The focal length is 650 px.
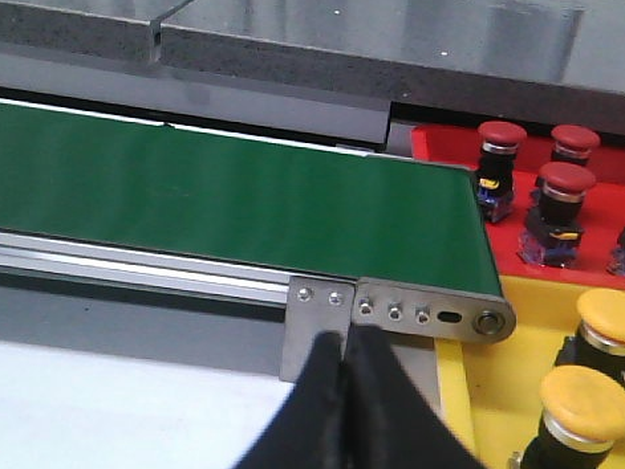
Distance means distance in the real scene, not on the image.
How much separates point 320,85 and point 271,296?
0.320 metres

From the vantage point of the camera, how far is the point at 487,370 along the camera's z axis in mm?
377

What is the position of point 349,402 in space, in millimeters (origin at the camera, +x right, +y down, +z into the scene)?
(5, 23, 90)

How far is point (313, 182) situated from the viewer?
41.1 cm

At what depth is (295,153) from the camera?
444mm

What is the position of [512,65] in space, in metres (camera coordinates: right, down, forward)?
(0.191, -0.162, 0.611)

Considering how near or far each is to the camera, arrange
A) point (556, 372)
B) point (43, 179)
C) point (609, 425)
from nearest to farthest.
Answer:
point (609, 425) < point (556, 372) < point (43, 179)

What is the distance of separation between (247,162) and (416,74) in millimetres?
230

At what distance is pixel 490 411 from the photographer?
1.147 ft

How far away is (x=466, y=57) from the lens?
0.619 m

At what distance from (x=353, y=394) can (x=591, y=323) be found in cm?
25.1

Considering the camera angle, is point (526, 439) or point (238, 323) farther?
point (238, 323)

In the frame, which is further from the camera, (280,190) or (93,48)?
(93,48)

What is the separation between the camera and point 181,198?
0.374m

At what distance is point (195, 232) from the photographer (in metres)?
0.345

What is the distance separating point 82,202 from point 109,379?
95 millimetres

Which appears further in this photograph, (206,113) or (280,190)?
(206,113)

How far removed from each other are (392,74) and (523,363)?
30.3cm

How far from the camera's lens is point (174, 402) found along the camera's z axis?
33.7cm

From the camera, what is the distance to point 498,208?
0.518m

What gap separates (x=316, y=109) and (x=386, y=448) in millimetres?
571

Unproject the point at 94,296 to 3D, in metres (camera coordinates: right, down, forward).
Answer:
(-0.129, 0.036, 0.401)

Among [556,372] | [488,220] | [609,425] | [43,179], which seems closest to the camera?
[609,425]
